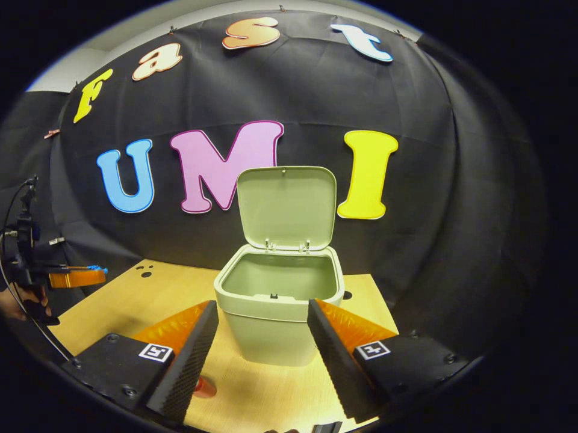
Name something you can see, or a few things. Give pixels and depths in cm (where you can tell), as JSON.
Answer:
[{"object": "bin", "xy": [274, 313], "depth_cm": 24.2}, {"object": "paper", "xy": [95, 269]}]

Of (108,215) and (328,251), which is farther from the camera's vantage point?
(108,215)

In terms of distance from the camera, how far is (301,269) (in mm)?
436

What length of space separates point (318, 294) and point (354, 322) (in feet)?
1.16

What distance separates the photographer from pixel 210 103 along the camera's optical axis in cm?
43.8

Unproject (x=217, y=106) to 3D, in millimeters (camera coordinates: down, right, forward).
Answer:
(-360, -186, 443)

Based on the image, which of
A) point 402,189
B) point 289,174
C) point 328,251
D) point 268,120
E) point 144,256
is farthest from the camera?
point 144,256

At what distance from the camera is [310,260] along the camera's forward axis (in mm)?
411

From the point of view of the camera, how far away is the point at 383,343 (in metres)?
0.07

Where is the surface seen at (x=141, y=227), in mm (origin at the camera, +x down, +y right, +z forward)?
(47, -591, 625)

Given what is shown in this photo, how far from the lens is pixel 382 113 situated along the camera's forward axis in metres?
0.43

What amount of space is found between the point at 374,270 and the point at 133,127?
1.06 m

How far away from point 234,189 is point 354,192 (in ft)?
1.13

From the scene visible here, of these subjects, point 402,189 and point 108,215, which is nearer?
point 402,189

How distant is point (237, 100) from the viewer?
437mm

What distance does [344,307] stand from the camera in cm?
53.3

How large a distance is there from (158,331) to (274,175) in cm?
31.4

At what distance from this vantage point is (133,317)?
14.69 inches
